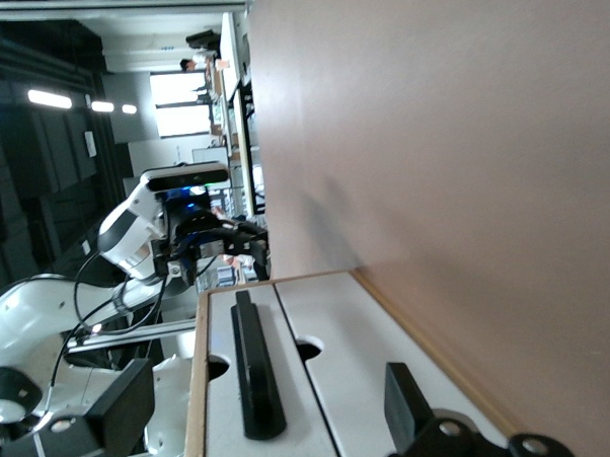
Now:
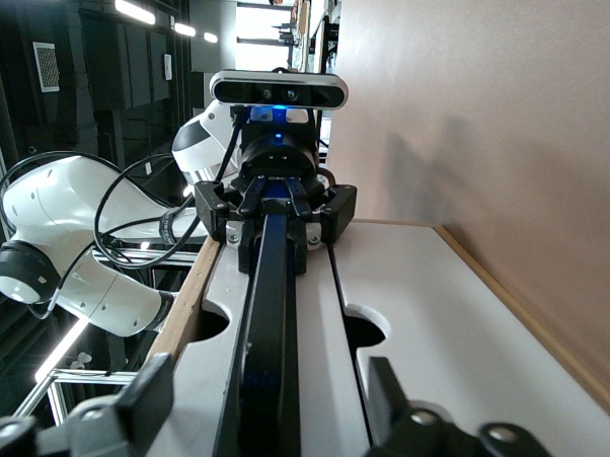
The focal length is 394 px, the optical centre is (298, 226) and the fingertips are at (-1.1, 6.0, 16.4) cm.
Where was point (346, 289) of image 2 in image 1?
[295, 328]
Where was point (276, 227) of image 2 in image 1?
[243, 297]
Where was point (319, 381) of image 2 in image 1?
[288, 385]
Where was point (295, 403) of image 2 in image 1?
[278, 396]
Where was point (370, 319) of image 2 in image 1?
[311, 343]
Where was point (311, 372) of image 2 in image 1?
[283, 381]
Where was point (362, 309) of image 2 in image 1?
[306, 338]
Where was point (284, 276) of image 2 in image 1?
[257, 326]
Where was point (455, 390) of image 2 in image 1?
[362, 375]
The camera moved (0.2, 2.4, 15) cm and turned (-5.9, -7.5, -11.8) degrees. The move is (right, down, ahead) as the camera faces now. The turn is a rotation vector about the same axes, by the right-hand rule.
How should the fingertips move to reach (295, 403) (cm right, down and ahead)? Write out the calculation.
Same point in image 1: (278, 396)
Lens distortion: small
Corrected for the turn = (278, 396) rotated by (5.9, 7.5, 11.8) degrees = (300, 347)
Shift in y = 347 − 403 = -56 px
Pixels from centre = 347 − 226 = 121 px
Depth = (focal length × move down − pixels from centre × move ahead) / shift = (394 × 2.4 − 121 × 15) / (-56) = (945.6 − 1815) / (-56) = -869.4 / (-56) = 15.5 cm
Right of the camera = (x − centre x) × depth / focal length = (295 − 298) × 15.5 / 394 = -0.1 cm
Down from the camera = (y − centre y) × depth / focal length = (403 − 226) × 15.5 / 394 = 7.0 cm
From the fingertips = (right, down, depth) − fingertips = (-0.1, 7.0, 15.5) − (-1.1, 6.0, 16.4) = (1.0, 1.0, -0.9) cm
Is that point where the fingertips would close? maybe
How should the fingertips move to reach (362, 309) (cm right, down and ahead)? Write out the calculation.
Same point in image 1: (306, 338)
Lens distortion: small
Corrected for the turn = (306, 338) rotated by (5.9, 7.5, 11.8) degrees = (338, 301)
Shift in x = 338 − 362 = -24 px
Pixels from centre = 338 − 298 = 40 px
Depth = (focal length × move right − pixels from centre × move ahead) / shift = (394 × 0.2 − 40 × 15) / (-24) = (78.8 − 600) / (-24) = -521.2 / (-24) = 21.7 cm
Right of the camera = (x − centre x) × depth / focal length = (362 − 298) × 21.7 / 394 = 3.5 cm
Down from the camera = (y − centre y) × depth / focal length = (309 − 226) × 21.7 / 394 = 4.6 cm
From the fingertips = (right, down, depth) − fingertips = (3.5, 4.6, 21.7) − (-1.1, 6.0, 16.4) = (4.6, -1.4, 5.3) cm
Is that point where the fingertips would close? no
